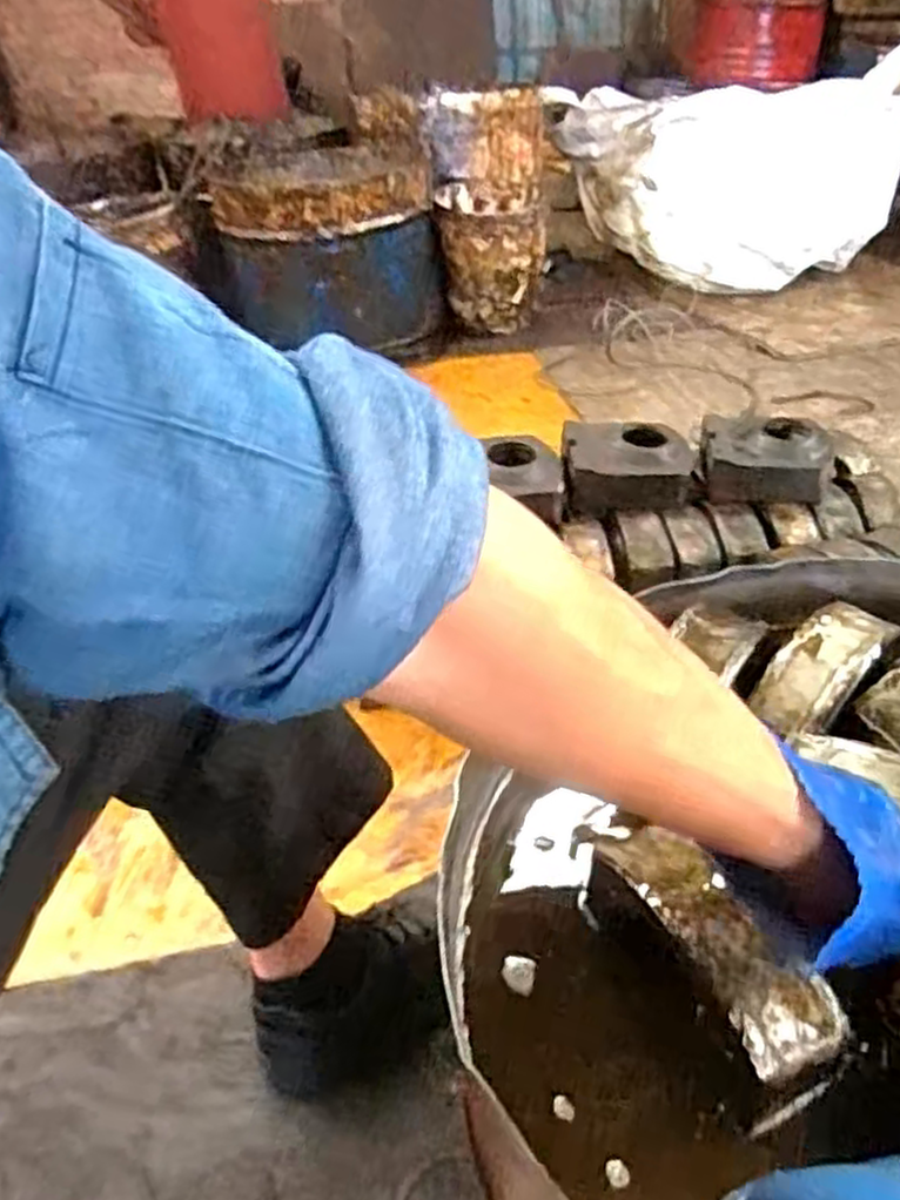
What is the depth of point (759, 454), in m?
1.30
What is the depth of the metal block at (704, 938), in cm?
48.2
